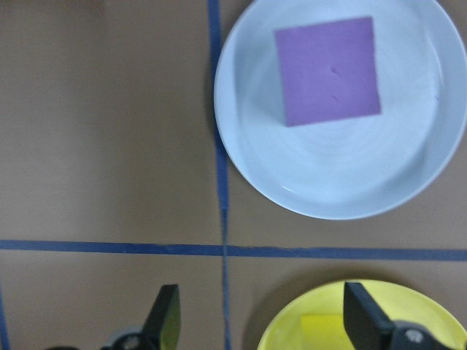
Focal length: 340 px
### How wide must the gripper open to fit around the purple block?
7.3 cm

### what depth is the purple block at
26.7 cm

